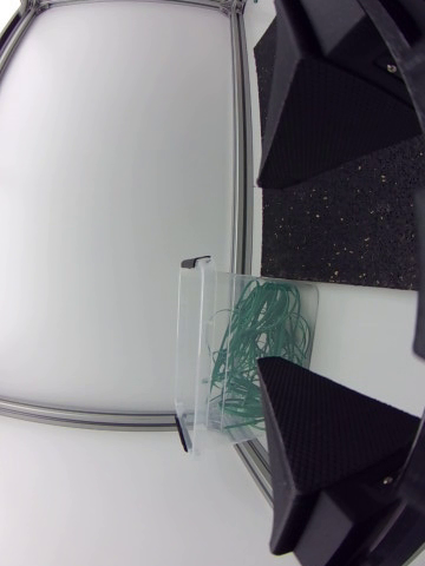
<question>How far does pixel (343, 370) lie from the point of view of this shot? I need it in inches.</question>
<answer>11.7</answer>
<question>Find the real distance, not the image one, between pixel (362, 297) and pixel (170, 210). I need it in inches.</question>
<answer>18.5</answer>
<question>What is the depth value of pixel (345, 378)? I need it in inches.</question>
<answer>11.5</answer>
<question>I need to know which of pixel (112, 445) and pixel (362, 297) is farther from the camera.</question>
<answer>pixel (112, 445)</answer>
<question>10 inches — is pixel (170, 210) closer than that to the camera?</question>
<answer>No</answer>
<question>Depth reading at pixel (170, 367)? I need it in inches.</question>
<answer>24.8</answer>
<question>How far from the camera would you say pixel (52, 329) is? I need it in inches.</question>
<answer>21.5</answer>
